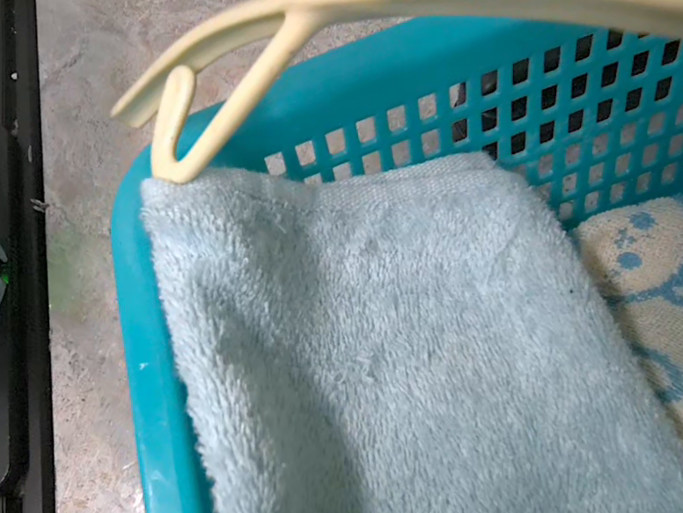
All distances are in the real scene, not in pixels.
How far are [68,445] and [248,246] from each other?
0.504ft

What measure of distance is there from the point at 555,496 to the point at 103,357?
198 mm

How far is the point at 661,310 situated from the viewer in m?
0.220

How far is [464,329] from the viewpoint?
0.178 meters

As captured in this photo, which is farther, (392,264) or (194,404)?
(392,264)

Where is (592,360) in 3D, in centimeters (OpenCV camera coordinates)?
(6.9, 2.7, 17.9)

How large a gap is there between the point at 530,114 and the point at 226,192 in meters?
0.115

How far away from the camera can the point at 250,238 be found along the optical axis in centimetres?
16.2

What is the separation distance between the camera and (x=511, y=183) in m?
0.202

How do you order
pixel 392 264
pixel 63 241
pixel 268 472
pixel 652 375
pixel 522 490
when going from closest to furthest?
1. pixel 268 472
2. pixel 522 490
3. pixel 392 264
4. pixel 652 375
5. pixel 63 241

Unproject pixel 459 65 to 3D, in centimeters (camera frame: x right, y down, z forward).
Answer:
(3.6, -5.6, 19.5)

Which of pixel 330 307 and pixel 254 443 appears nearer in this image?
pixel 254 443

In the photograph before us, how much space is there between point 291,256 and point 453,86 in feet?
0.272

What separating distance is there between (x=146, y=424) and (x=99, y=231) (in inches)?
7.41

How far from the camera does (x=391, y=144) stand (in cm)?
20.7

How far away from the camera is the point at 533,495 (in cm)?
15.8

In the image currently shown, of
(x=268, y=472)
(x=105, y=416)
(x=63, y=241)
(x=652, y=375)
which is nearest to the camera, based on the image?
(x=268, y=472)

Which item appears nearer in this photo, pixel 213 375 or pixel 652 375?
pixel 213 375

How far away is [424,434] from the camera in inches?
6.38

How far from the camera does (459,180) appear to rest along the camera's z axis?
0.655 feet

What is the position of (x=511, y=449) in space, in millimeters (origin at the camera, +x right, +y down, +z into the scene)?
(43, 47, 163)

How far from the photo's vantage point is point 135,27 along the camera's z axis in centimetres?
37.1

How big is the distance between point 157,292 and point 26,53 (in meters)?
0.301
